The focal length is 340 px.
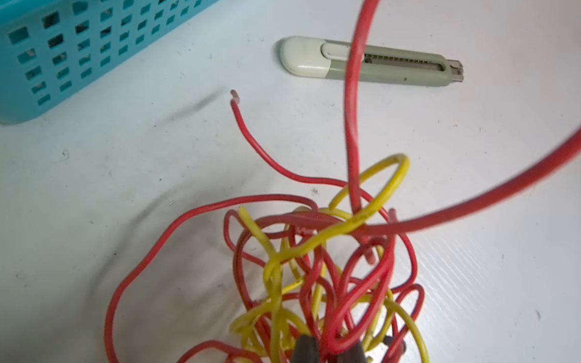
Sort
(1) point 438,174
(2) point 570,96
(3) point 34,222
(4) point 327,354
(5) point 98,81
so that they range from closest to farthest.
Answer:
(4) point 327,354 < (3) point 34,222 < (5) point 98,81 < (1) point 438,174 < (2) point 570,96

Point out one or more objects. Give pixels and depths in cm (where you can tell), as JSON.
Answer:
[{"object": "cables", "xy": [300, 273]}, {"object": "white table", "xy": [1, 226], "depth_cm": 16.5}]

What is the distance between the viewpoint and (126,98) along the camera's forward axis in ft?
0.647

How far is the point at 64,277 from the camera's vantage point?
16.5 cm

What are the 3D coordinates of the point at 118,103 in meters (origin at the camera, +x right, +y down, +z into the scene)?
(-0.092, -0.041, 0.195)

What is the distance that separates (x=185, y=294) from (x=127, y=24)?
0.123 meters

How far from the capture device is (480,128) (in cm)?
27.2

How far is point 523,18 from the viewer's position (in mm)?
349

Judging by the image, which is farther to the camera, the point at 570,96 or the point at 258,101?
the point at 570,96

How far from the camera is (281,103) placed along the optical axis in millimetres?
224

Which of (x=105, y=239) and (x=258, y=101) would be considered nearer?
(x=105, y=239)

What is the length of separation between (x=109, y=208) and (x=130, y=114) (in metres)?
0.050

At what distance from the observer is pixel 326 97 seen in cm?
23.6

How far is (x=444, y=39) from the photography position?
295 millimetres

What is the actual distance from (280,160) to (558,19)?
41.3 cm

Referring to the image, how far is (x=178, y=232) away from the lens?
0.602 feet

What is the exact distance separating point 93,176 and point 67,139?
0.073ft

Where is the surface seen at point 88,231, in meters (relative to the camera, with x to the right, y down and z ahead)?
(-0.093, 0.021, 0.173)
